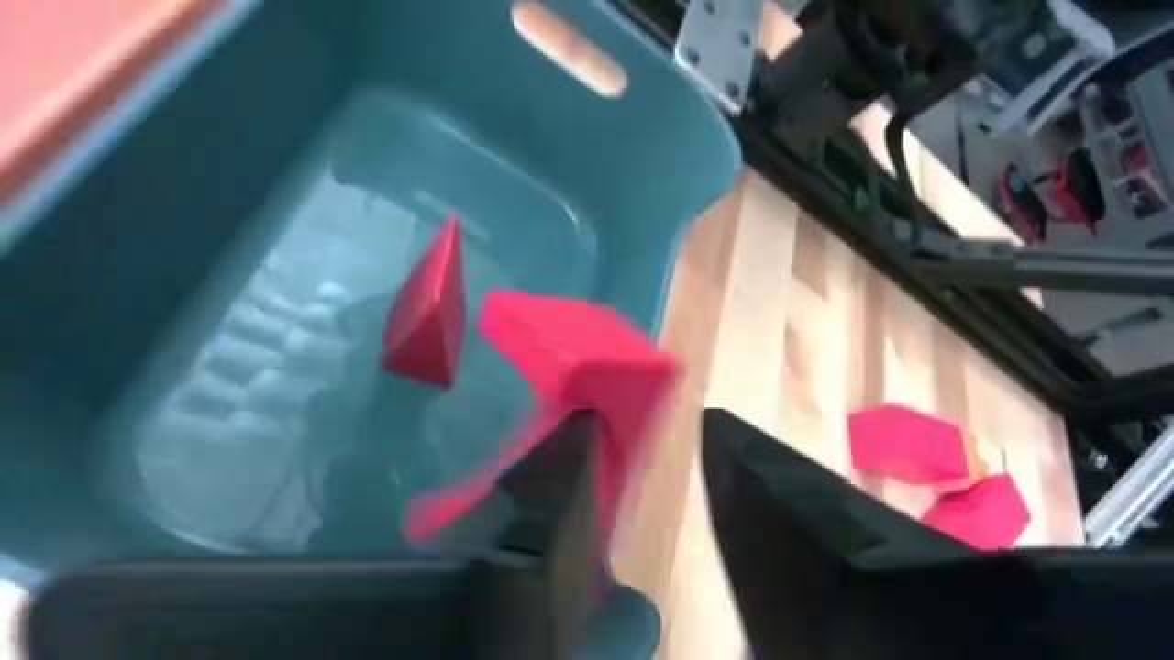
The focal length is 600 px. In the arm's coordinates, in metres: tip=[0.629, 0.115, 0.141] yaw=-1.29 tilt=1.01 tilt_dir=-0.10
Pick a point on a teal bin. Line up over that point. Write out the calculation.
Teal bin: at (213, 431)
Spot straight below the gripper: (628, 449)
Gap right in the picture ≈ -0.075 m
Gap up in the picture ≈ 0.023 m
Picture right, in the arm's axes = (cos(yaw), sin(yaw)) = (cos(-1.29), sin(-1.29)) = (0.277, -0.961)
Picture up, in the arm's axes = (-sin(yaw), cos(yaw)) = (0.961, 0.277)
Move = gap right × picture right + gap up × picture up = -0.075 × (0.277, -0.961) + 0.023 × (0.961, 0.277) = (0.001, 0.078) m
New position = tip + move = (0.629, 0.115) + (0.001, 0.078) = (0.630, 0.193) m
Length of the move = √(0.001² + 0.078²) = 0.078 m
Lined up already (within 0.02 m)? 0.078 ≥ 0.02, so no
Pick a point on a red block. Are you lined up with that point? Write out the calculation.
Red block: at (426, 318)
Spot straight below the gripper: (628, 449)
Gap right in the picture ≈ -0.027 m
Gap up in the picture ≈ 0.060 m
Picture right, in the arm's axes = (cos(yaw), sin(yaw)) = (cos(-1.29), sin(-1.29)) = (0.277, -0.961)
Picture up, in the arm's axes = (-sin(yaw), cos(yaw)) = (0.961, 0.277)
Move = gap right × picture right + gap up × picture up = -0.027 × (0.277, -0.961) + 0.060 × (0.961, 0.277) = (0.050, 0.043) m
New position = tip + move = (0.629, 0.115) + (0.050, 0.043) = (0.679, 0.158) m
Length of the move = √(0.050² + 0.043²) = 0.066 m
Lined up (within 0.02 m)? 0.066 ≥ 0.02, so no
